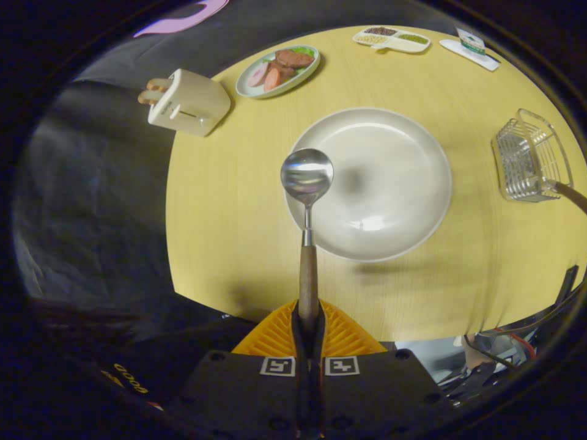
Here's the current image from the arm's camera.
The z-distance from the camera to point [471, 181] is 6.8 inches.
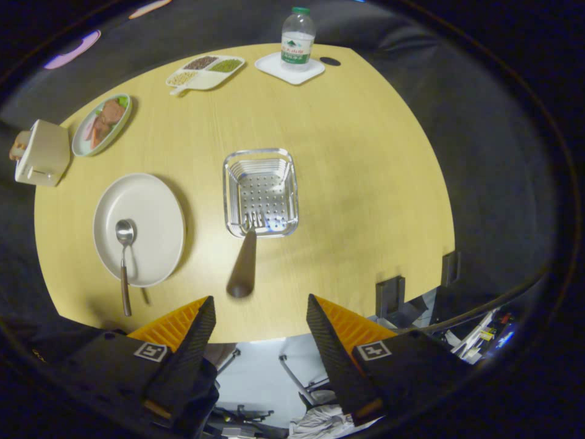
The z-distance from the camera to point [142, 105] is 11.5 inches.
